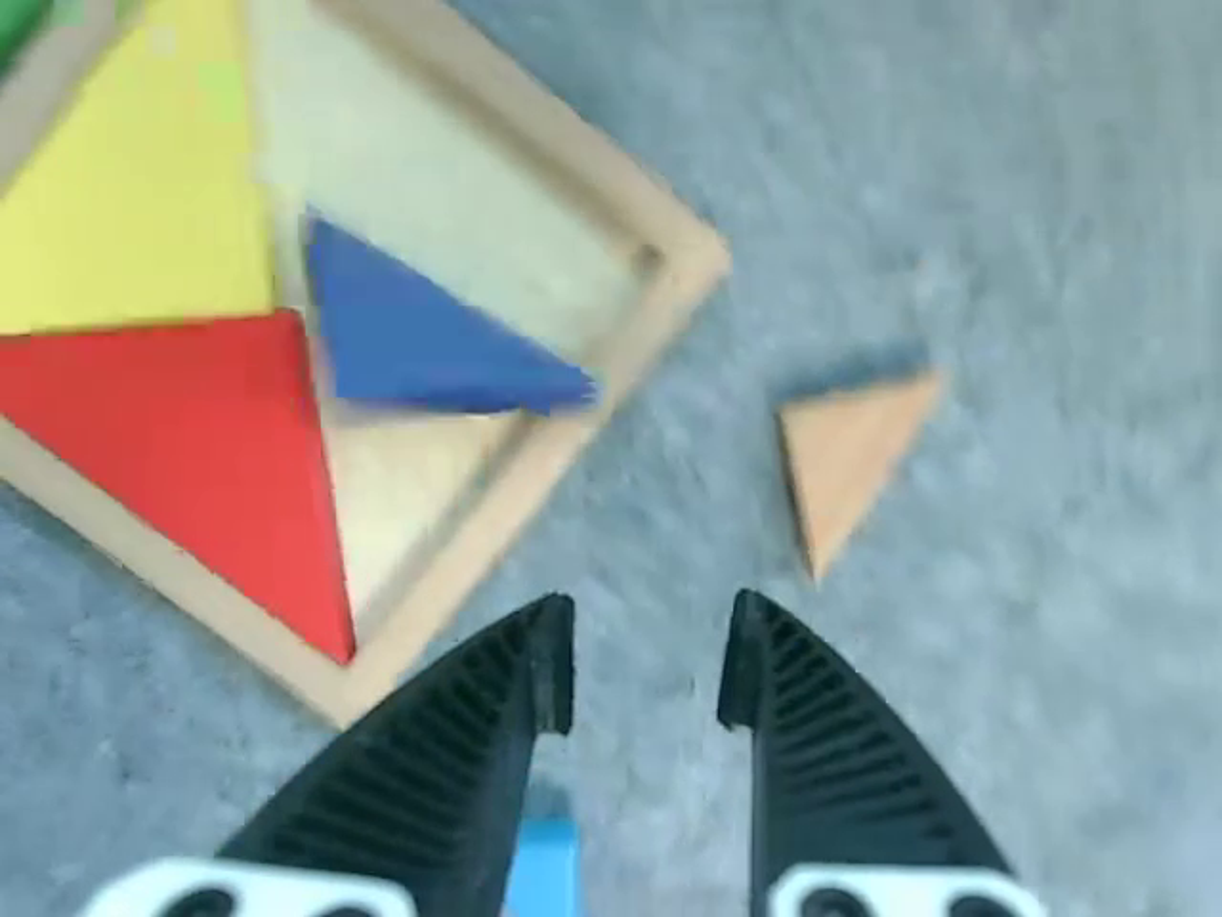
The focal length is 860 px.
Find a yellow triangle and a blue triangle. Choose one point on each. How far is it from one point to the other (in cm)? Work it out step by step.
Yellow triangle: at (134, 220), depth ≈ 15.9 cm
Blue triangle: at (485, 371), depth ≈ 14.8 cm
Offset across the image ≈ 7.3 cm
Depth offset = 15.9 - 14.8 = 1.1 cm
Straight-line distance = √(offset across the image² + depth offset²) = √(7.3² + 1.1²) = 7.4 cm
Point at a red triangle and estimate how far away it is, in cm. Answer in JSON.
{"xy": [188, 421], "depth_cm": 16.3}
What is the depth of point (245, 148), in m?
0.16
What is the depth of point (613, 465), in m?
0.18
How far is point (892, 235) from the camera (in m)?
0.18
